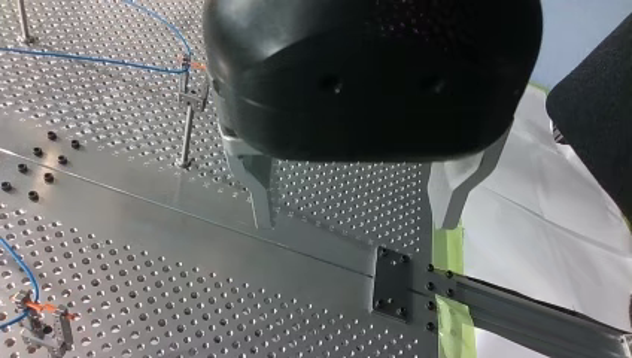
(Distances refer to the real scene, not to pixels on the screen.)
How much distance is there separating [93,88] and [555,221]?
2.567 feet

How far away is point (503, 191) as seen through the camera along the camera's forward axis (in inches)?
31.93

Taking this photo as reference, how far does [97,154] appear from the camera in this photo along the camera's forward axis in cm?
58.1

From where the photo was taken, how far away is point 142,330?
1.523 ft

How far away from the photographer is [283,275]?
557mm

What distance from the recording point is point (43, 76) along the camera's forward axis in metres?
0.632

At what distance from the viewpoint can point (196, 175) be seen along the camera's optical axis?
2.001ft

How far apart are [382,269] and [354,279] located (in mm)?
45

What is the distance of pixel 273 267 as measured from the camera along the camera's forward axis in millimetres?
560

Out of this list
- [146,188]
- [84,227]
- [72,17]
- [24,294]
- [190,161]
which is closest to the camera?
[24,294]

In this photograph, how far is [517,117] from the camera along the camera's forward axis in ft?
3.280

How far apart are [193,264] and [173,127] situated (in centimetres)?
22.3

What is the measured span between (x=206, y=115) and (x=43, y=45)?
255 millimetres

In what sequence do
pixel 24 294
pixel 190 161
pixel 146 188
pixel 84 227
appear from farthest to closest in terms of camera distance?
pixel 190 161 > pixel 146 188 > pixel 84 227 > pixel 24 294

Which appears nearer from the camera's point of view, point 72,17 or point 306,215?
point 306,215

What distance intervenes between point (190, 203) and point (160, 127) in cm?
13.7

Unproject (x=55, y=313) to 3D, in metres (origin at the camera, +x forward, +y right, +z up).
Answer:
(0.433, -0.251, -0.119)

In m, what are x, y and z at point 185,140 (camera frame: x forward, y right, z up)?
(0.584, -0.173, 0.061)

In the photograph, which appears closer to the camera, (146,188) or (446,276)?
(146,188)

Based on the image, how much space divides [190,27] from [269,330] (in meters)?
0.567

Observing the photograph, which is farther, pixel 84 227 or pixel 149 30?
pixel 149 30

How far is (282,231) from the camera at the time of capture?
0.597 m

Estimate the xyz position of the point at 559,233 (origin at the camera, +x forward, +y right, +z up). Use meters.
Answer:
(0.788, 0.415, -0.077)
